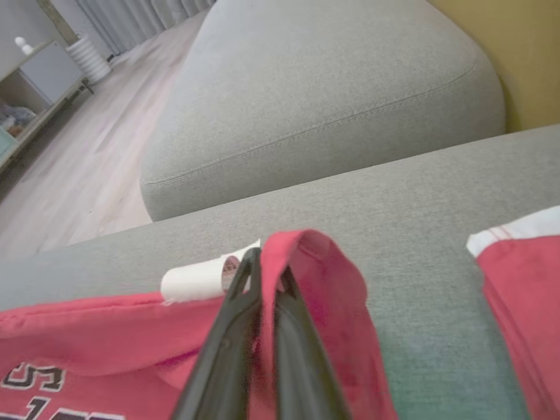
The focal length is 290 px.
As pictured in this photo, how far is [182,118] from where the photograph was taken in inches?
19.47

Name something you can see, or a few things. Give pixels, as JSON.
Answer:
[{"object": "small white tag", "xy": [193, 281]}]

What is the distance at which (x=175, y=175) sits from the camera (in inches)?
17.31

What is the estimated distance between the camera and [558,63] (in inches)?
12.02

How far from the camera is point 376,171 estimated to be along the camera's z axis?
0.270 meters

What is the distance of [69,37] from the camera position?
101.66 inches

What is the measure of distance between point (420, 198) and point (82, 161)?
6.120ft

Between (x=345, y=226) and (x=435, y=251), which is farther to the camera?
(x=345, y=226)

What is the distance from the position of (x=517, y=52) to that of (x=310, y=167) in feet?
0.889

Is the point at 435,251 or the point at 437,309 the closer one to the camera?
the point at 437,309

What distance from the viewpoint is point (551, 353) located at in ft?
0.312

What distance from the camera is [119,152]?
1.465 metres

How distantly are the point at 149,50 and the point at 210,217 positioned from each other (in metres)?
3.175

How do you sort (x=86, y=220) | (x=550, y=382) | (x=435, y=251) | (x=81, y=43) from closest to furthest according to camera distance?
(x=550, y=382) < (x=435, y=251) < (x=86, y=220) < (x=81, y=43)

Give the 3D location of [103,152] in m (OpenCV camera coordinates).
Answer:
(-0.981, -0.321, 1.555)

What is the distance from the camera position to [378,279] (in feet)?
0.580

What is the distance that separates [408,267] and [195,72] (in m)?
0.605

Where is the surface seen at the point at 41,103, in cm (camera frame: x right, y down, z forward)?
(-186.5, -84.1, 215.0)
